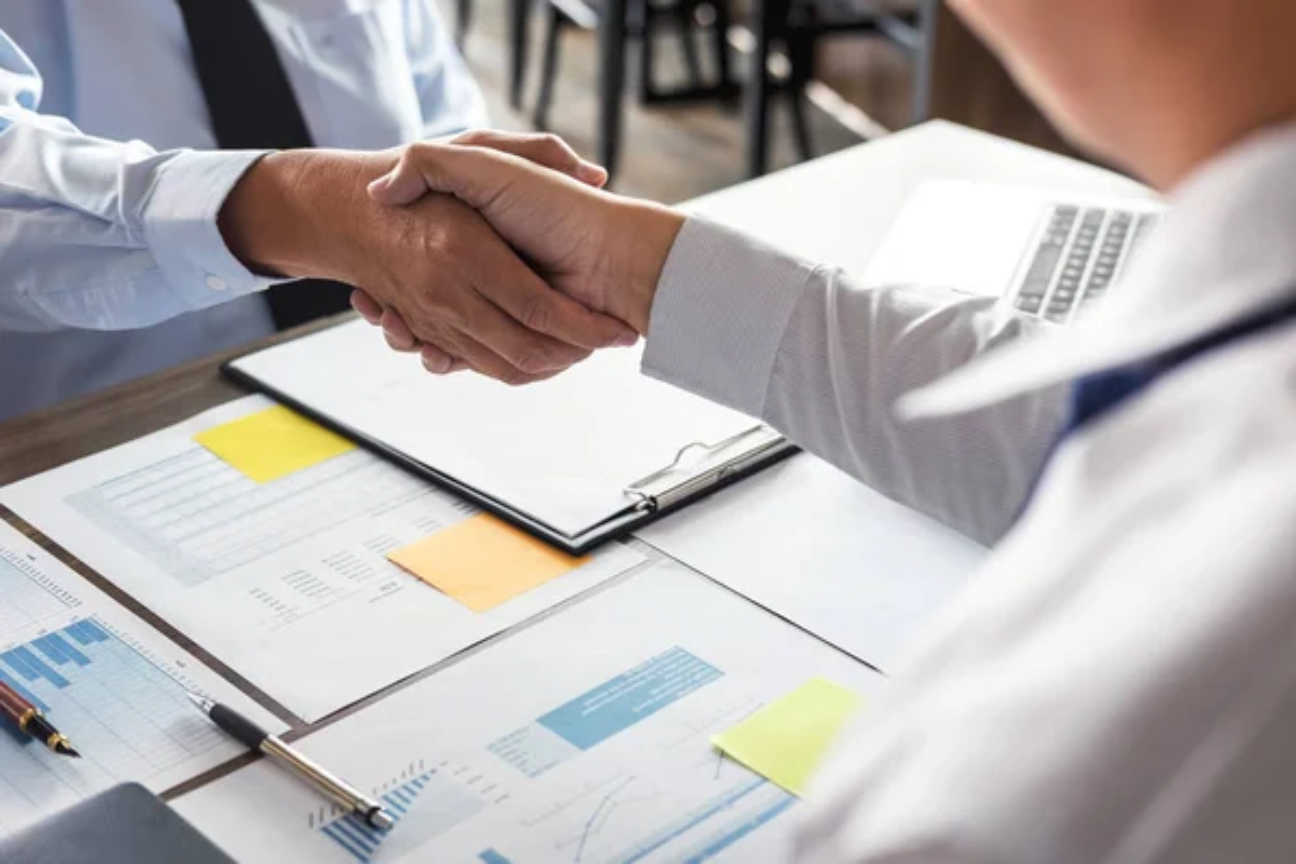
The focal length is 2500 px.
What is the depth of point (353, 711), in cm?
131.3
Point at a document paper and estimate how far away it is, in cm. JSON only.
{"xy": [500, 422], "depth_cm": 157.5}
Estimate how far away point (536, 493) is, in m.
1.482
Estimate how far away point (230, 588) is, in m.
1.409
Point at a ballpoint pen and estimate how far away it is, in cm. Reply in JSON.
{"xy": [294, 761], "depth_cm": 126.9}
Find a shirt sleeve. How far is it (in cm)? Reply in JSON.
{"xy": [852, 374], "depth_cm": 143.8}
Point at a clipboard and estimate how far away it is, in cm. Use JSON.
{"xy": [521, 513], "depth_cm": 146.5}
